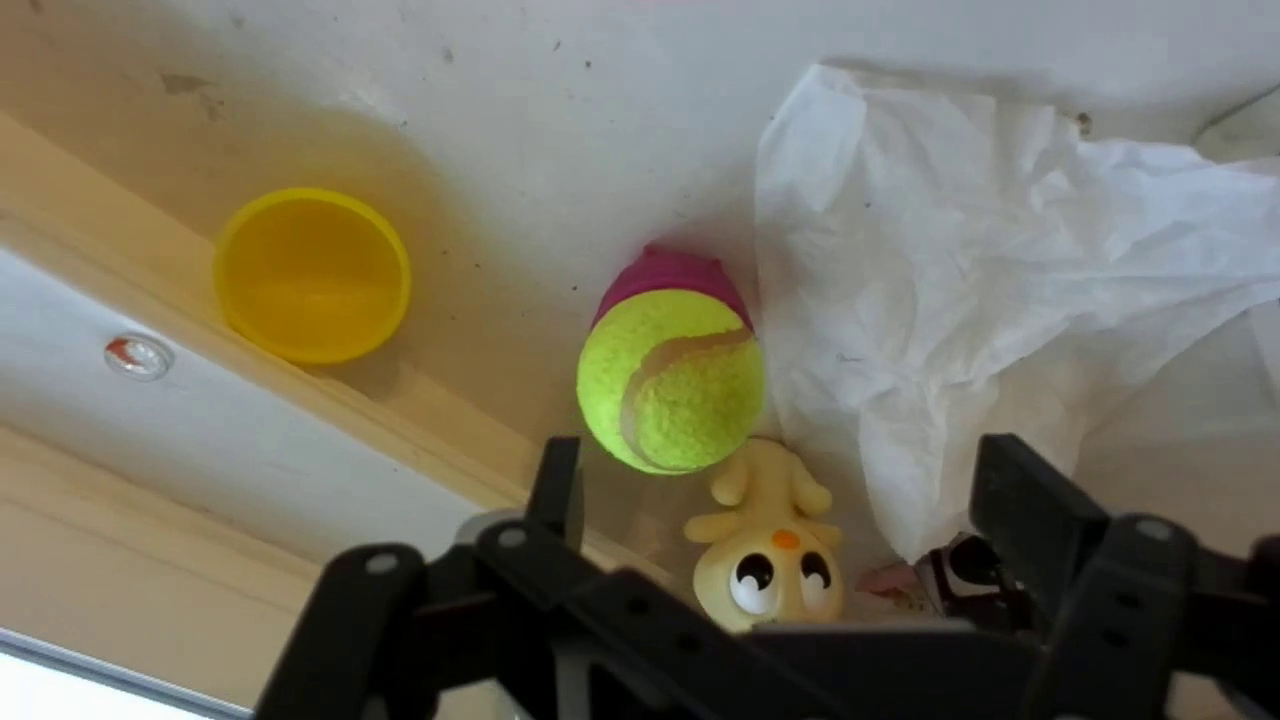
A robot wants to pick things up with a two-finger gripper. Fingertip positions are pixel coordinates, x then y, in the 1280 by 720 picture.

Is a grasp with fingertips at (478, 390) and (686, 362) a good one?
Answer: No

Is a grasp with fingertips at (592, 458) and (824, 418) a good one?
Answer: No

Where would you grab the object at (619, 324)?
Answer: [[569, 397], [779, 333]]

